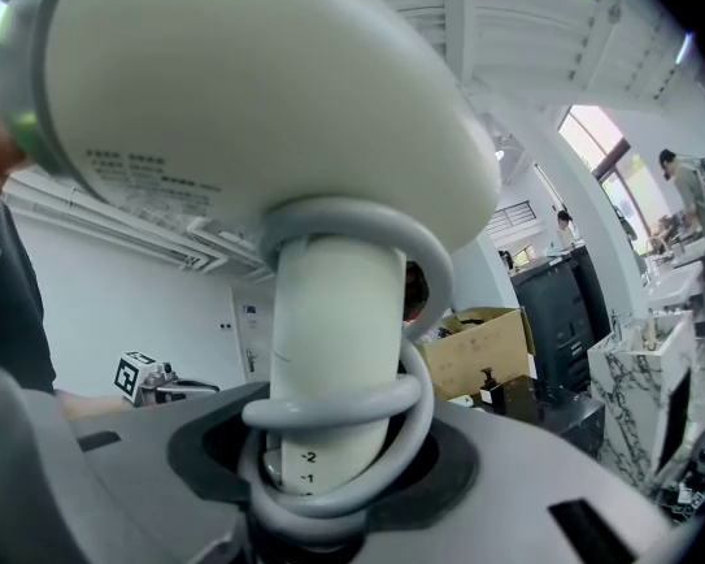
Operator: Estimate the camera's range to the spot at 259,337. A rough figure will do.
Robot: 2.8 m
Operator: Distance of the spot at 253,334 from camera < 2 m? Yes or no?
Robot: No
Operator: What's the camera depth reading for the spot at 249,358? A rough figure will do.
Robot: 2.5 m
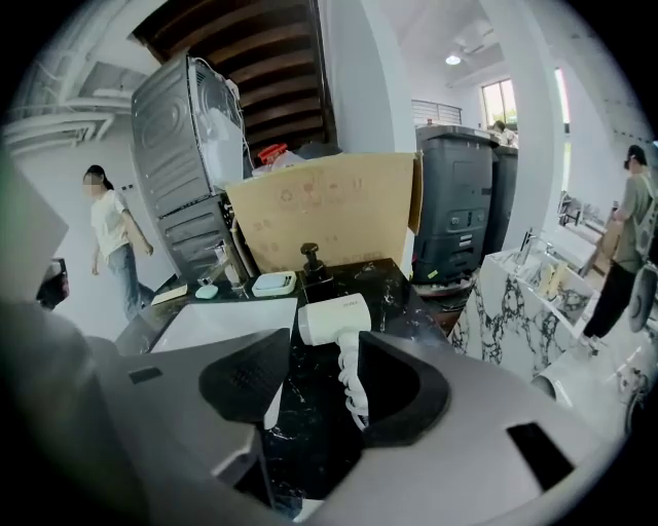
Operator: Estimate the camera's range to the spot at 206,163. A rough figure will do.
Robot: 0.5 m
Operator: Distance of the pump bottle seen at 308,262 from camera < 0.4 m? Yes or no?
Robot: Yes
Operator: What's the camera depth reading for the counter seen at 397,293? A rough figure will do.
Robot: 0.3 m
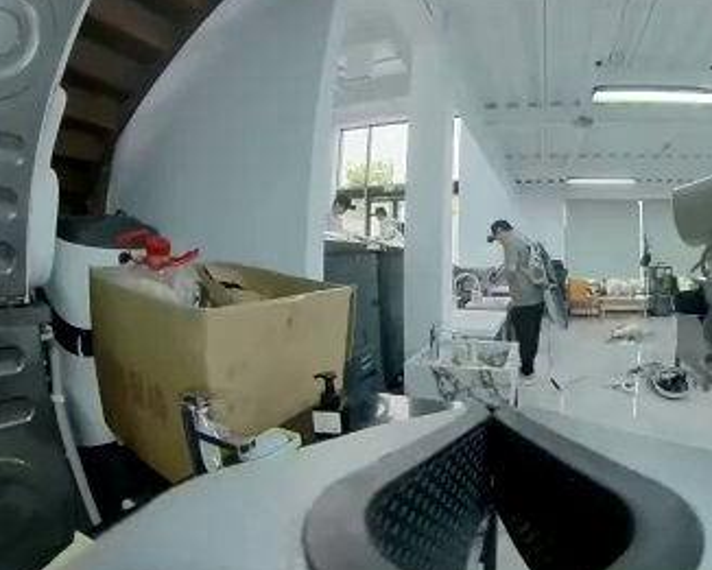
Operator: Estimate the camera's range to the spot at 603,217. A rough figure will do.
Robot: 3.8 m
Operator: Distance of the spot at 444,208 from camera < 3.8 m? Yes or no?
Robot: Yes
Operator: What's the camera depth reading for the spot at 444,103? A rough figure will do.
Robot: 1.8 m
